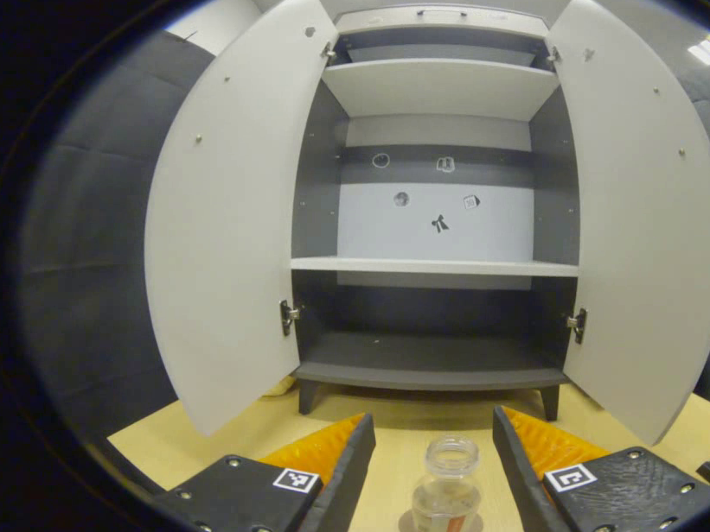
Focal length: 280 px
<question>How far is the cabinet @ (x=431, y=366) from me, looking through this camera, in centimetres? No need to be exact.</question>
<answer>44 cm</answer>
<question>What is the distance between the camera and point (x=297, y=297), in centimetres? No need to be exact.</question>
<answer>48 cm</answer>
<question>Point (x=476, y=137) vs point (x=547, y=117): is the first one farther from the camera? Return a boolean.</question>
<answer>true</answer>
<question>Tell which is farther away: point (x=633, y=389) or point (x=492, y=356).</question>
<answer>point (x=492, y=356)</answer>
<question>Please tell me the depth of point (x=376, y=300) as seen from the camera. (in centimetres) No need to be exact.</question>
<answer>65 cm</answer>
